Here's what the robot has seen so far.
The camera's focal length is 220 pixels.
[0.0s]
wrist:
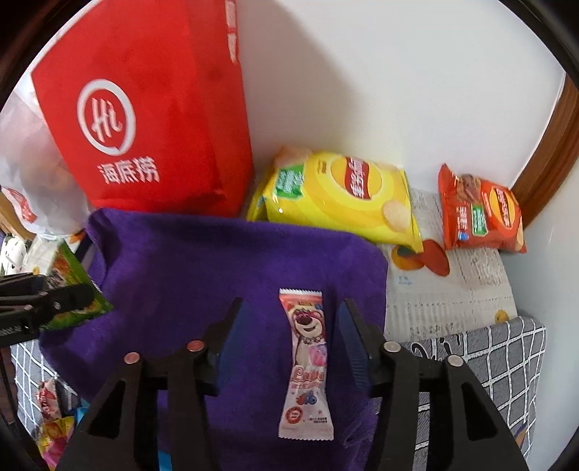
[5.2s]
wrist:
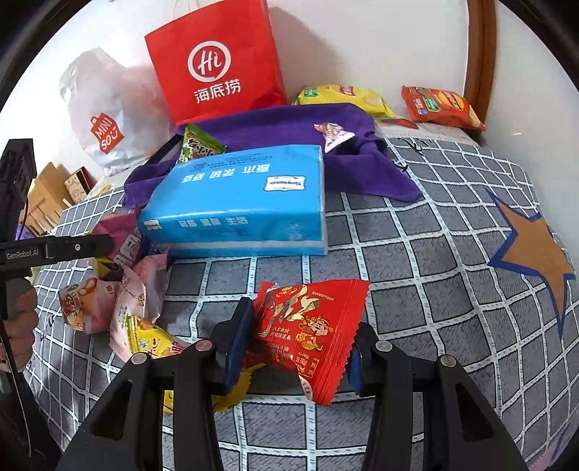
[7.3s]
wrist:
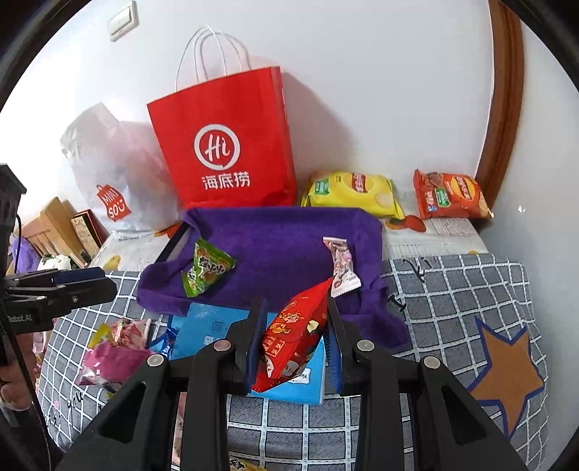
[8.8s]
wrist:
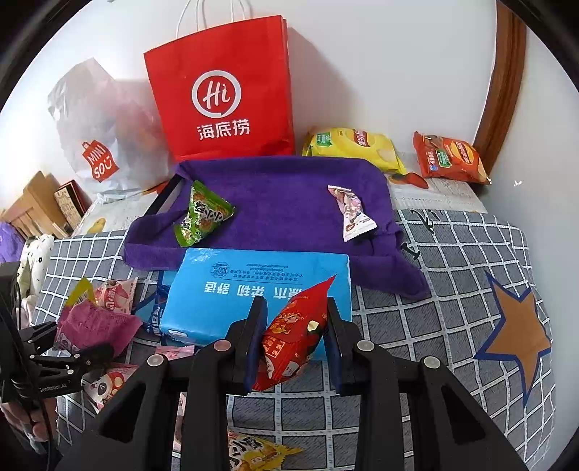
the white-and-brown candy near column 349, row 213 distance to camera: 10 inches
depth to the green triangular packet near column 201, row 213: 10 inches
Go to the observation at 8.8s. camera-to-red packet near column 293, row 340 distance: 3 inches
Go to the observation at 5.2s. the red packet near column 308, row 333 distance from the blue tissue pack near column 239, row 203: 4 inches
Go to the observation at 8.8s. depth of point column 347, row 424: 6 inches
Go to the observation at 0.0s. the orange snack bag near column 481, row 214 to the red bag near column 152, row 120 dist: 15 inches
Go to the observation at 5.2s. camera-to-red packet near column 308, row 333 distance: 3 inches
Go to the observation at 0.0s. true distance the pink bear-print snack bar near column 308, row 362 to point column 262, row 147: 10 inches
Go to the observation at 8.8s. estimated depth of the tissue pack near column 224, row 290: 7 inches
